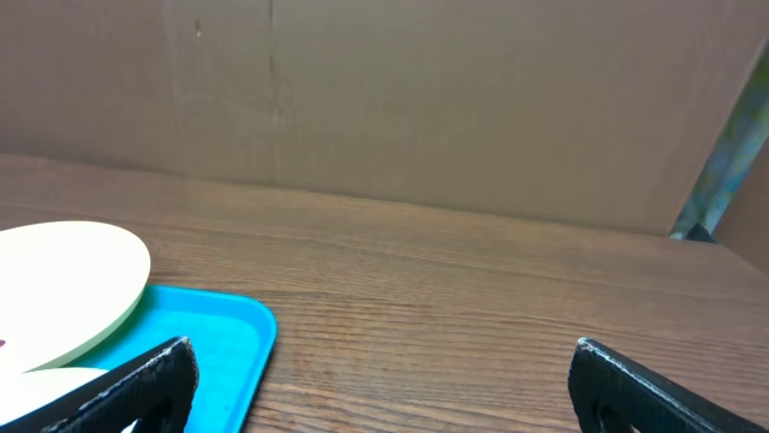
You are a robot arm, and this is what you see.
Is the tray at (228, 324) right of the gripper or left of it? left
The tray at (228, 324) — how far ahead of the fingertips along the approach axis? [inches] 7.9 inches
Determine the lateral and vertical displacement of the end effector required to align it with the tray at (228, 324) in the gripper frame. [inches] left: 5.3 inches; down: 6.3 inches
